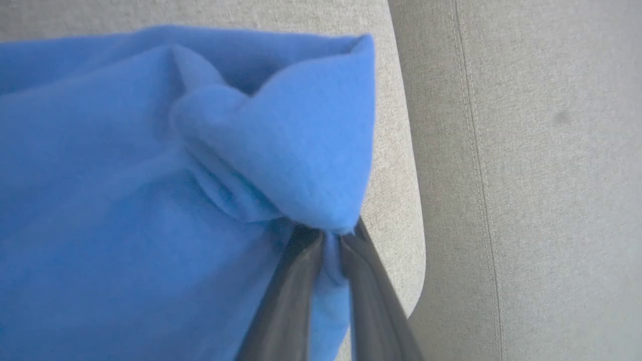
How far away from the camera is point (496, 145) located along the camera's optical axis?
24.8 cm

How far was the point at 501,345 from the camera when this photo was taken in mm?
308

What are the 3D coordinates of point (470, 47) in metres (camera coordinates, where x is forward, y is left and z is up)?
(0.223, -0.136, 0.121)

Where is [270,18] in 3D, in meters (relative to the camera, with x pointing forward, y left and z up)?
(0.130, 0.028, 0.086)

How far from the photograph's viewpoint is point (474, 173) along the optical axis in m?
0.26

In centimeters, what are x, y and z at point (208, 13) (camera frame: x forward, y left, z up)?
(11.4, 5.3, 7.8)

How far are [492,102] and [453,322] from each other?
27.7 centimetres

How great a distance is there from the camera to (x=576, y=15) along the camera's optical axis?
0.23 metres

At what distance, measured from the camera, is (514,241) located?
10.75 inches

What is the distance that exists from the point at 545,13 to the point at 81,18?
1.133ft

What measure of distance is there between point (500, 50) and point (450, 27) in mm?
53

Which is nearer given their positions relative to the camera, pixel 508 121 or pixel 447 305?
pixel 508 121

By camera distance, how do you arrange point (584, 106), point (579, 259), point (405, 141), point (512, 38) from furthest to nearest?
point (579, 259) > point (584, 106) > point (512, 38) > point (405, 141)

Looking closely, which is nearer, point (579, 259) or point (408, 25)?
point (408, 25)

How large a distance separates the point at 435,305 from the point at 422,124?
239 millimetres

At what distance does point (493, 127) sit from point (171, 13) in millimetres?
274

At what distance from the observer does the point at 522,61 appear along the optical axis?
0.744 ft

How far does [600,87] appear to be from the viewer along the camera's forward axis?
243 mm

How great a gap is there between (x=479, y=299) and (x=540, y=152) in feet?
0.61

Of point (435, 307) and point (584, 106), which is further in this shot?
point (435, 307)

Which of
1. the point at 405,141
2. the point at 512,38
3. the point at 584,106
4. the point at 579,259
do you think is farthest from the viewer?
the point at 579,259

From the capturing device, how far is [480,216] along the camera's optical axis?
0.892ft

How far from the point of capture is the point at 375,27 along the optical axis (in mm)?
172
